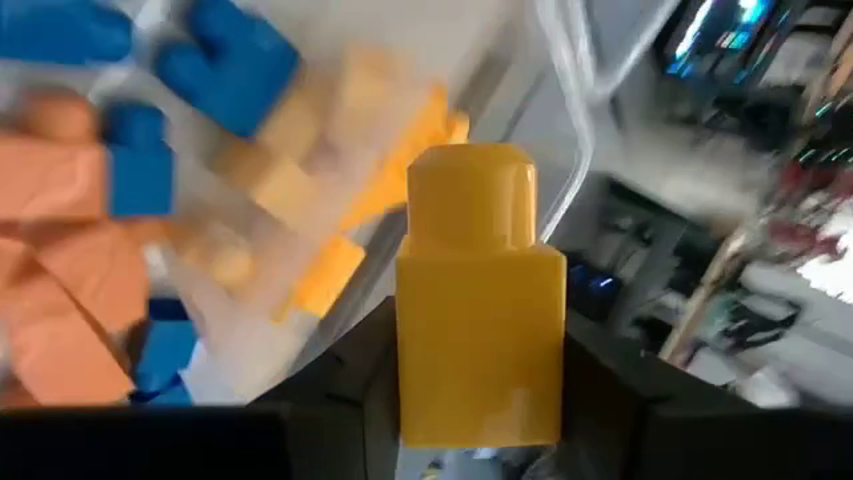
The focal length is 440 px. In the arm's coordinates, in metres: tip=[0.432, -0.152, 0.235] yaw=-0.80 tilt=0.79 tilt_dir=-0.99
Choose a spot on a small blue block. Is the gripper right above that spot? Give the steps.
Small blue block: at (140, 178)
Where the gripper would land: (167, 138)
Gap right in the picture ≈ -0.025 m
Gap up in the picture ≈ -0.012 m
Picture right, in the arm's axes = (cos(yaw), sin(yaw)) = (cos(-0.80), sin(-0.80)) = (0.697, -0.717)
Picture up, in the arm's axes = (-sin(yaw), cos(yaw)) = (0.717, 0.697)
Move = gap right × picture right + gap up × picture up = -0.025 × (0.697, -0.717) + (-0.012) × (0.717, 0.697) = (-0.026, 0.010) m
Target = tip + move = (0.432, -0.152) + (-0.026, 0.010) = (0.406, -0.142) m
Distance to move = √((-0.026)² + 0.010²) = 0.028 m
Lined up (within 0.02 m)? 0.028 ≥ 0.02, so no
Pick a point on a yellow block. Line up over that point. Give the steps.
Yellow block: at (481, 279)
Where the gripper would land: (167, 138)
Gap right in the picture ≈ -0.015 m, ignoring height (the point only appears right of the landing spot because of the viewpoint)
Gap up in the picture ≈ 0.023 m, ignoring height (the point only appears below the landing spot because of the viewpoint)
Picture right, in the arm's axes = (cos(yaw), sin(yaw)) = (cos(-0.80), sin(-0.80)) = (0.697, -0.717)
Picture up, in the arm's axes = (-sin(yaw), cos(yaw)) = (0.717, 0.697)
Move = gap right × picture right + gap up × picture up = -0.015 × (0.697, -0.717) + 0.023 × (0.717, 0.697) = (0.006, 0.027) m
Target = tip + move = (0.432, -0.152) + (0.006, 0.027) = (0.438, -0.125) m
Distance to move = √(0.006² + 0.027²) = 0.028 m
Lined up to begin with (within 0.02 m)? 0.028 ≥ 0.02, so no
